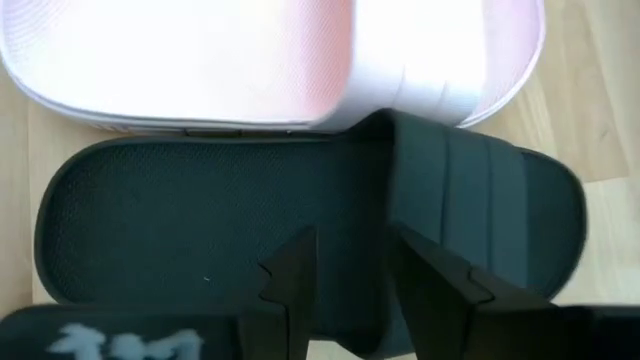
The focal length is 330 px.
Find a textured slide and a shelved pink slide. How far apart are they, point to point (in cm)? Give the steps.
Textured slide: at (170, 210), depth ≈ 13.3 cm
Shelved pink slide: at (192, 65), depth ≈ 14.4 cm
Gap across the image ≈ 6.4 cm
Depth gap = 14.4 - 13.3 = 1.1 cm
Straight-line distance = √(gap across the image² + depth gap²) = √(6.4² + 1.1²) = 6.5 cm
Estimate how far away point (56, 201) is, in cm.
12.3
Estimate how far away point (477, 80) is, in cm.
14.7
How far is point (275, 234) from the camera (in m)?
0.138
